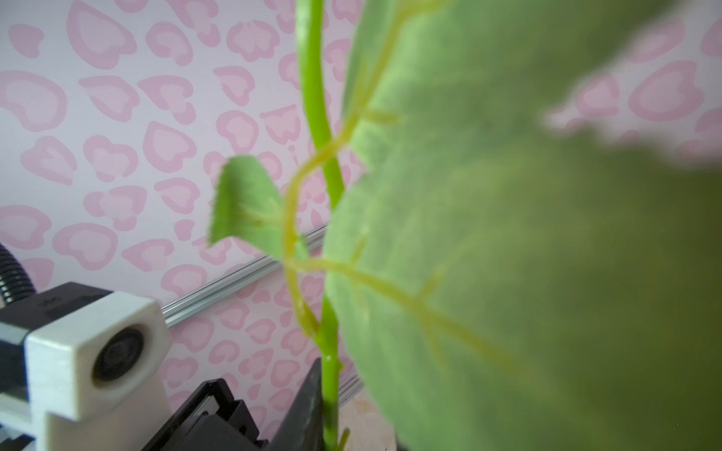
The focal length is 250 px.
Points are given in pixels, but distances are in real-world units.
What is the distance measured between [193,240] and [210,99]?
239mm

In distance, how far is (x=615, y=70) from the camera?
38.9 cm

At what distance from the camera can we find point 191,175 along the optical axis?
1.471 feet

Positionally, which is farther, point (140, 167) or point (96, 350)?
point (140, 167)

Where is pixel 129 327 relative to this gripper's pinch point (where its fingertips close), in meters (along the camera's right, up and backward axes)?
(-0.093, 0.012, -0.009)

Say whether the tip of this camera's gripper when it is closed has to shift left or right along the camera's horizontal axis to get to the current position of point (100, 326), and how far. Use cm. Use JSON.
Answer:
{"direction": "left", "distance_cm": 9.5}

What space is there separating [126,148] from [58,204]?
0.117 m

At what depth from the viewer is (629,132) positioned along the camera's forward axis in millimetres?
401

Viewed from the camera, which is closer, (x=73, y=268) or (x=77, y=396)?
(x=77, y=396)

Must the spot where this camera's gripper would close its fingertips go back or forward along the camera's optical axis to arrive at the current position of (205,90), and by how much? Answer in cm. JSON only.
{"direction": "forward", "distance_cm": 34.0}

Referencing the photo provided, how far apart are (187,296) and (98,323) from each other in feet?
1.481

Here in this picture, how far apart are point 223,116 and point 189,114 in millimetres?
51

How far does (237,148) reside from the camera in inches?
18.73

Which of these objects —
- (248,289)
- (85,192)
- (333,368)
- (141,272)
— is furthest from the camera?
(248,289)

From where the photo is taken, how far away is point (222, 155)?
1.530 ft

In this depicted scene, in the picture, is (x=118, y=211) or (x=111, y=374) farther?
(x=118, y=211)

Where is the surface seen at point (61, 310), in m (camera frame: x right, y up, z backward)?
(-0.108, -0.028, -0.092)

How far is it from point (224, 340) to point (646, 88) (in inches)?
32.97

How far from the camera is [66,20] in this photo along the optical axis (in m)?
0.342

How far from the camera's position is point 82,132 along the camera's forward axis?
370mm

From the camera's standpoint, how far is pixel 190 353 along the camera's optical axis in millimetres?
506

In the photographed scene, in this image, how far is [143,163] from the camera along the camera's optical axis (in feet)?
1.349

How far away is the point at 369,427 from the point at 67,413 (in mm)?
615

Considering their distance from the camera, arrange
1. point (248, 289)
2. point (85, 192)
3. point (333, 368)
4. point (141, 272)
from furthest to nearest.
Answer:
point (248, 289) > point (141, 272) > point (85, 192) > point (333, 368)

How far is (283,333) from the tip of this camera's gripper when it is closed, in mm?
575

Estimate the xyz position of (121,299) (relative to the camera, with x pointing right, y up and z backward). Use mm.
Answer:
(-99, -29, -105)

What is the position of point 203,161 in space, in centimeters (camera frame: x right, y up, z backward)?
(-27.9, 11.0, -45.3)
